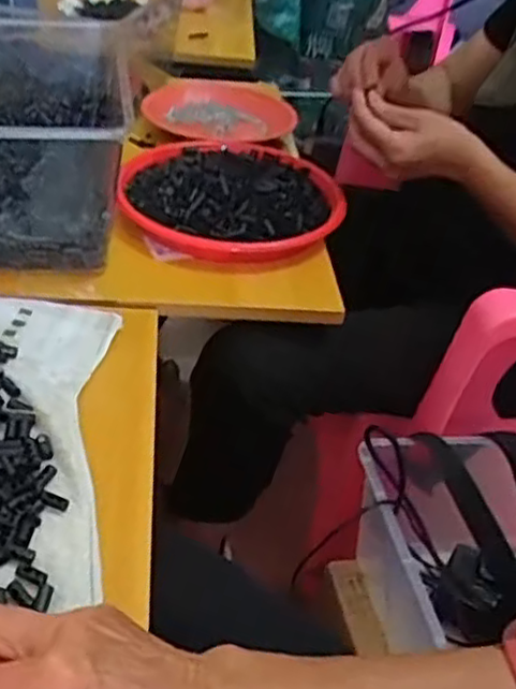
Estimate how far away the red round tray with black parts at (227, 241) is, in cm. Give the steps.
Endpoints: (117, 197), (346, 209)
Real size ≈ 24.6 cm
Size in pixels = √((346 − 117)² + (209 − 197)²) = 229 px
Focal length ≈ 750 px
Depth = focal length × real size ÷ size in pixels = 750 × 24.6 ÷ 229 = 80.6 cm
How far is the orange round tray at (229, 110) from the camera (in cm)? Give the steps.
Endpoints: (140, 106), (297, 114)
Real size ≈ 20.9 cm
Size in pixels = √((297 − 140)² + (114 − 106)²) = 157 px
Depth = focal length × real size ÷ size in pixels = 750 × 20.9 ÷ 157 = 99.8 cm
